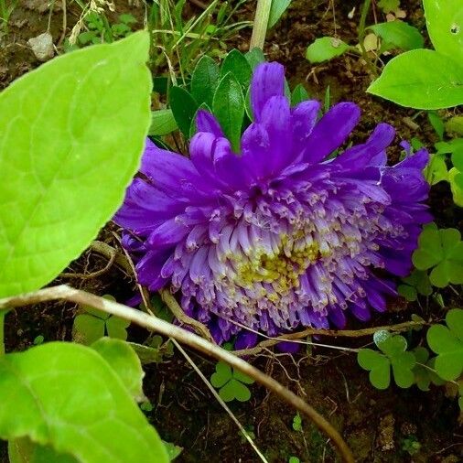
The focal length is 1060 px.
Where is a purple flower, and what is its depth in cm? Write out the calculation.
Position in the image: (276, 217)
Edge pixels: (125, 236), (425, 198)
Size in pixels = √((425 − 125)² + (236 − 198)²) = 302 px
Physical size ≈ 8.8 cm
Depth = focal length × physical size ÷ size in pixels = 1060 × 8.8 ÷ 302 = 30.9 cm
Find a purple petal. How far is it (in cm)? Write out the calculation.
Position in the image: (331, 131)
Edge pixels: (306, 161), (355, 104)
Size in pixels = √((355 − 306)² + (161 − 104)²) = 75 px
Physical size ≈ 2.1 cm
Depth = focal length × physical size ÷ size in pixels = 1060 × 2.1 ÷ 75 = 29.7 cm
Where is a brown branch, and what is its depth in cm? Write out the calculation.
Position in the image: (329, 332)
Edge pixels: (232, 350), (426, 323)
Size in pixels = √((426 − 232)² + (350 − 323)²) = 196 px
Physical size ≈ 6.1 cm
Depth = focal length × physical size ÷ size in pixels = 1060 × 6.1 ÷ 196 = 33.0 cm
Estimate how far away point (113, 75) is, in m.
0.217
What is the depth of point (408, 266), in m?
0.331
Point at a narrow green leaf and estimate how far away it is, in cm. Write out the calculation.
Position in the image: (230, 109)
Edge pixels: (226, 74), (235, 152)
Size in pixels = √((235 − 226)² + (152 − 74)²) = 79 px
Physical size ≈ 2.1 cm
Depth = focal length × physical size ÷ size in pixels = 1060 × 2.1 ÷ 79 = 28.2 cm
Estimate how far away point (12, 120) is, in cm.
22.0
